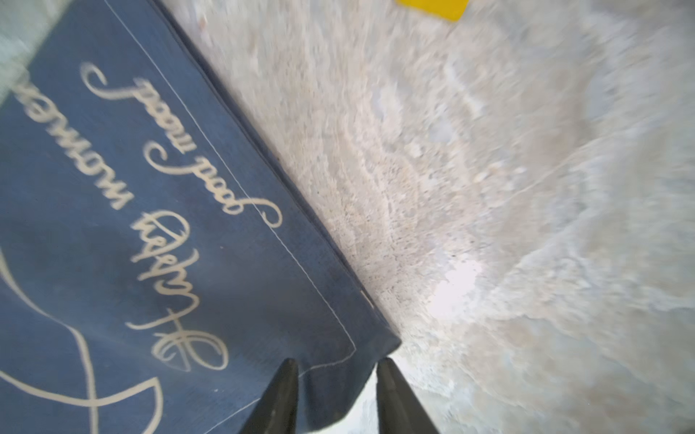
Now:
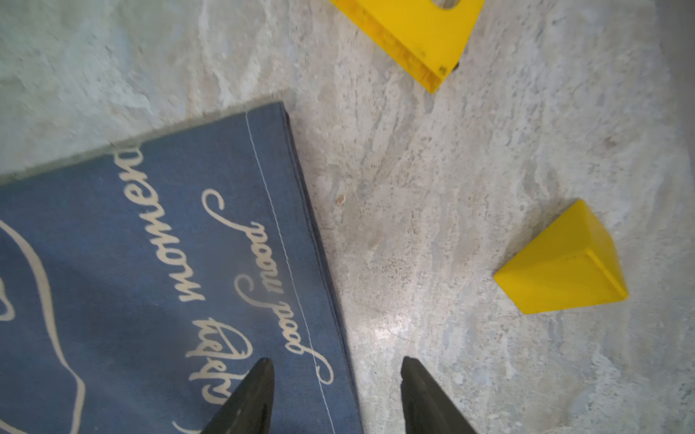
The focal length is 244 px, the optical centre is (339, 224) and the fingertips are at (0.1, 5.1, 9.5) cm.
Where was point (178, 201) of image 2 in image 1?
[70, 98]
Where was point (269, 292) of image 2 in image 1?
[183, 153]
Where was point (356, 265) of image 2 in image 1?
[247, 82]
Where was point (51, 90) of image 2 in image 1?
out of view
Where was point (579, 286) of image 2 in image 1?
out of view
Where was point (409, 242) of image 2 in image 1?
[287, 23]
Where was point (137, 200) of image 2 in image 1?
[41, 118]
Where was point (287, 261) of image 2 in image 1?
[187, 109]
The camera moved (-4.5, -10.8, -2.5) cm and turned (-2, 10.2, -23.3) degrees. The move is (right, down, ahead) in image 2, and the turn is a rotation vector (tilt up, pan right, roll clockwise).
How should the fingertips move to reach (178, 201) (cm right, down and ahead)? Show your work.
Match in image 1: (70, 98)
Lens distortion: small
Corrected for the turn = (70, 98) rotated by (2, -10.2, 23.3) degrees = (43, -78)
Disparity in y = -78 - 201 = -279 px
Pixels from centre = -78 - 224 = -302 px
Depth = (focal length · move down - pixels from centre · move ahead) / disparity = (244 · (-10.8) - (-302) · (-2.5)) / (-279) = (-2635.2 - 755) / (-279) = -3390.2 / (-279) = 12.2 cm
Right of the camera = (x - centre x) · depth / focal length = (178 - 339) · 12.2 / 244 = -8.0 cm
Down from the camera = (y - centre y) · depth / focal length = (201 - 224) · 12.2 / 244 = -1.1 cm
From the fingertips = (right, down, depth) - fingertips = (-8.0, -1.1, 12.2) - (0.1, 5.1, 9.5) = (-8.1, -6.2, 2.7) cm
Would closing now pinch that exact spot? no
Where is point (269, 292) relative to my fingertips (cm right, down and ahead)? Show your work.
Match in image 1: (183, 153)
Lens distortion: small
Corrected for the turn = (183, 153) rotated by (2, -10.2, 23.3) degrees = (163, 60)
Disparity in y = 60 - 292 = -232 px
Pixels from centre = 60 - 224 = -164 px
Depth = (focal length · move down - pixels from centre · move ahead) / disparity = (244 · (-10.8) - (-164) · (-2.5)) / (-232) = (-2635.2 - 410) / (-232) = -3045.2 / (-232) = 13.1 cm
Right of the camera ≈ -3.8 cm
Down from the camera ≈ 3.4 cm
From the fingertips = (right, down, depth) - fingertips = (-3.8, 3.4, 13.1) - (0.1, 5.1, 9.5) = (-3.9, -1.7, 3.6) cm
Would closing now pinch that exact spot? no
